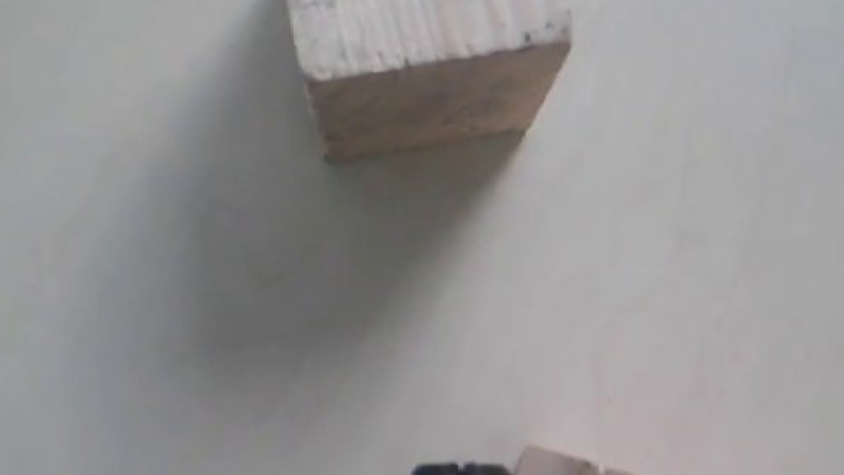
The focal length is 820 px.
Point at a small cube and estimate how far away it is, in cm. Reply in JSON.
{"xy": [432, 42], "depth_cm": 14.7}
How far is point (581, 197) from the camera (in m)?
0.197
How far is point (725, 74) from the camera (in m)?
0.205
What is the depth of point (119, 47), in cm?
19.1
